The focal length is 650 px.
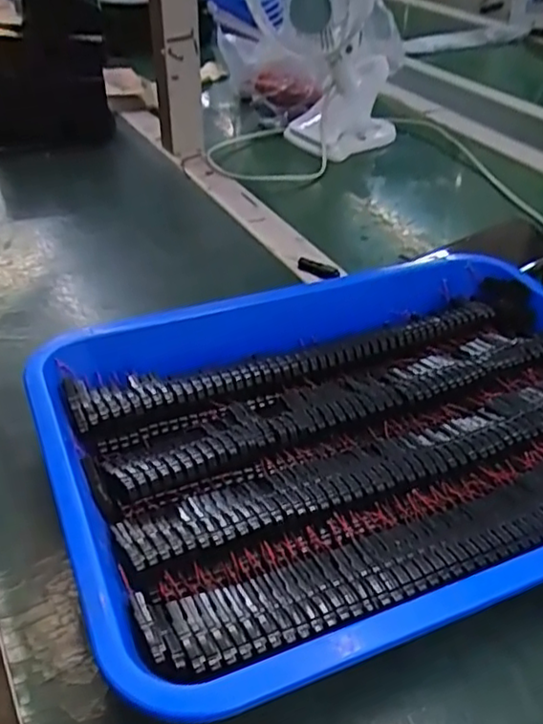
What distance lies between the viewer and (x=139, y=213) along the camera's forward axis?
69.4 centimetres

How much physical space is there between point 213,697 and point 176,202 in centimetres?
55.4

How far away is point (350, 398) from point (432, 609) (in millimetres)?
155

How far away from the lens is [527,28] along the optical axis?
4.531 ft

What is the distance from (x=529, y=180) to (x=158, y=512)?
624 millimetres

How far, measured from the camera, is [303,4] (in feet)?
2.50

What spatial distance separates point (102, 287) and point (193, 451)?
0.28 metres

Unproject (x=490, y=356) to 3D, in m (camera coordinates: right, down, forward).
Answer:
(0.147, -0.003, 0.437)

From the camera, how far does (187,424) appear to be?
15.59 inches

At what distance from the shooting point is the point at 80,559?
0.942 feet

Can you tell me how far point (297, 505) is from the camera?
0.32 metres

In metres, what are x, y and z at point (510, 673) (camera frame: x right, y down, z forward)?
(0.111, 0.145, 0.291)

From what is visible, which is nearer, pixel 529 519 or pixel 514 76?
pixel 529 519

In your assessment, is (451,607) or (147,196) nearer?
(451,607)

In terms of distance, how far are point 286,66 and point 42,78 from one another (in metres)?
0.30

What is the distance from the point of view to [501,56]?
1384mm

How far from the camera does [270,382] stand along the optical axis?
41.2 centimetres

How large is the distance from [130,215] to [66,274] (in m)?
0.14

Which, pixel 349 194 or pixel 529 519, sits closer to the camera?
pixel 529 519

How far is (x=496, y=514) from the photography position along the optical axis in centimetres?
32.3

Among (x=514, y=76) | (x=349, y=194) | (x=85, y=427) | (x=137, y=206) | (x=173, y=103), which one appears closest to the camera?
(x=85, y=427)

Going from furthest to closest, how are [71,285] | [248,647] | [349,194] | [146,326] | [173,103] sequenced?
[349,194]
[173,103]
[71,285]
[146,326]
[248,647]

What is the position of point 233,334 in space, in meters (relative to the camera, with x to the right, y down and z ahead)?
(-0.026, -0.018, 0.461)
